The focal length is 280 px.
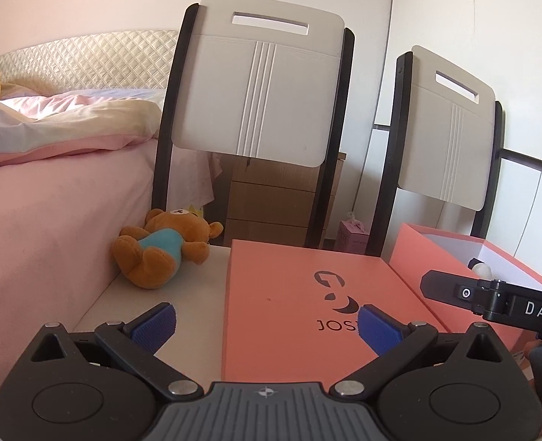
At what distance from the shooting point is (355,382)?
0.060 metres

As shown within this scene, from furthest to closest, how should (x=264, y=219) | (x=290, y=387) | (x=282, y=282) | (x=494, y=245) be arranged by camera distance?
(x=264, y=219)
(x=494, y=245)
(x=282, y=282)
(x=290, y=387)

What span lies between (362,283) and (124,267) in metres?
0.351

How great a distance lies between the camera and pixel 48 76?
977 mm

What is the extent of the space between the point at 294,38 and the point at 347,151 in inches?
39.80

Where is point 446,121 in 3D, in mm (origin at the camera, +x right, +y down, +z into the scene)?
(386, -224, 509)

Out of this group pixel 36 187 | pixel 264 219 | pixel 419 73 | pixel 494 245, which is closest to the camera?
pixel 36 187

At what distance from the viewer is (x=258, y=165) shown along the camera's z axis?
0.968 metres

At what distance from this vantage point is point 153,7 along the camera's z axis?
3.344 ft

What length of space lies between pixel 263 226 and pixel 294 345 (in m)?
0.797

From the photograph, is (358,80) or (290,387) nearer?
(290,387)

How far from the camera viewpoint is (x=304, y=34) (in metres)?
0.461

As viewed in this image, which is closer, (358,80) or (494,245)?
(494,245)

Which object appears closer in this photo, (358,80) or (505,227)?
(505,227)

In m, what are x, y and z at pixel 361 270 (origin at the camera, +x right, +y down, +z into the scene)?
(0.157, 0.084, 0.469)

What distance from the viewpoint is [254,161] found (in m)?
0.958

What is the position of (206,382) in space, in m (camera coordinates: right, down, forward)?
(-0.062, 0.154, 0.235)

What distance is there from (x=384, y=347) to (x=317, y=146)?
450 mm

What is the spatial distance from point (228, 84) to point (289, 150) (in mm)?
168

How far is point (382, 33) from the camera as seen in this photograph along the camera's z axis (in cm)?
118.8

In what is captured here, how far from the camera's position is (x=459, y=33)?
657 millimetres

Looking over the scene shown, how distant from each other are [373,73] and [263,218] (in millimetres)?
976

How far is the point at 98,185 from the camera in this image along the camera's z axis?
31.8 centimetres
